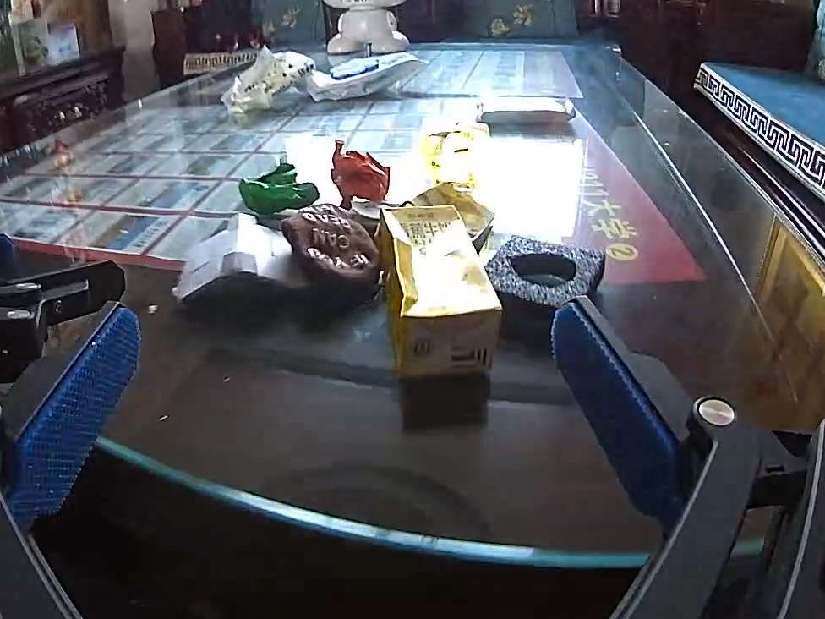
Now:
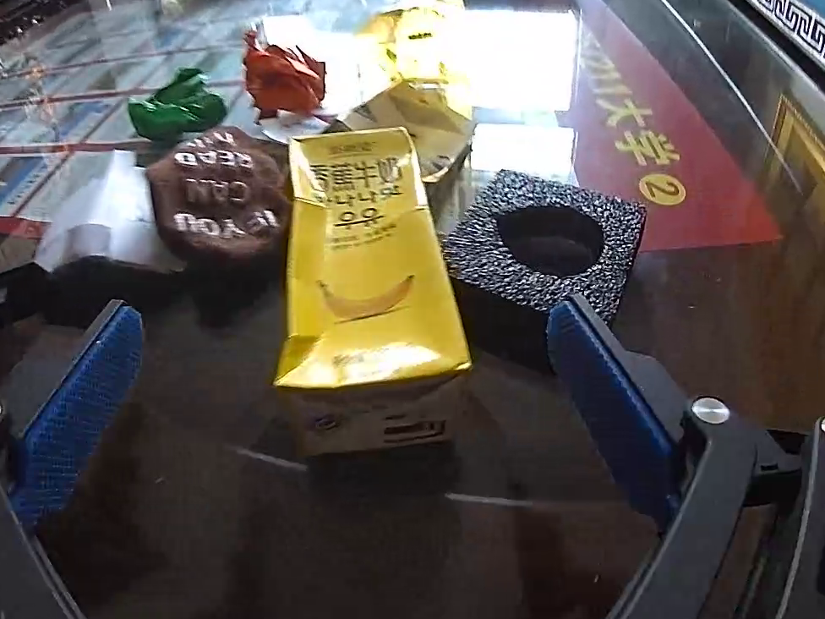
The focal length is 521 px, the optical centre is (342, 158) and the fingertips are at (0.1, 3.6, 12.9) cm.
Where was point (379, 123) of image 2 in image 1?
[435, 204]
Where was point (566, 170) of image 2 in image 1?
[556, 241]
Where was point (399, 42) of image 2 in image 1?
[443, 155]
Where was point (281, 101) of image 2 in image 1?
[358, 191]
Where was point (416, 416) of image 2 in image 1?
[470, 347]
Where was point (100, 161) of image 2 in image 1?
[213, 223]
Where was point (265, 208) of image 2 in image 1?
[359, 252]
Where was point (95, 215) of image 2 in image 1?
[238, 248]
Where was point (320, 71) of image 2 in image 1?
[387, 172]
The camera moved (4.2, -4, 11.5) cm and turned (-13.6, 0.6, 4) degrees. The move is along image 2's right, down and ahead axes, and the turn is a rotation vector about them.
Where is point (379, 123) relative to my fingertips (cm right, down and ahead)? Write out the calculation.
Match in image 1: (435, 204)
Lens distortion: small
With the camera's turn undone = (435, 204) rotated by (13.6, -0.6, -4) degrees = (429, 73)
Disparity in x = 429 - 379 = 50 px
Pixels from centre = 429 - 342 = 87 px
Depth = (focal length * move right - pixels from centre * move ahead) / disparity = (521 * 4.2 - 87 * 11.5) / 50 = (2188.2 - 1000.5) / 50 = 1187.7 / 50 = 23.8 cm
Right of the camera = (x - centre x) * depth / focal length = (379 - 342) * 23.8 / 521 = 1.7 cm
Down from the camera = (y - centre y) * depth / focal length = (123 - 158) * 23.8 / 521 = -1.6 cm
From the fingertips = (right, down, depth) - fingertips = (1.7, -1.6, 23.8) - (0.1, 3.6, 12.9) = (1.6, -5.2, 10.9) cm
Is that point where the fingertips would close? no
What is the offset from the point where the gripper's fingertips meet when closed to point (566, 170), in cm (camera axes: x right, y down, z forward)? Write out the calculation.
Match in image 1: (556, 241)
Lens distortion: too large to triangulate
Depth by eye: about 23.5 cm
Right of the camera: about 10.8 cm
Down from the camera: about 0.6 cm
From the fingertips = (right, down, depth) - fingertips = (10.8, 0.6, 23.5) - (0.1, 3.6, 12.9) = (10.7, -3.0, 10.6) cm
Is that point where the fingertips would close? no
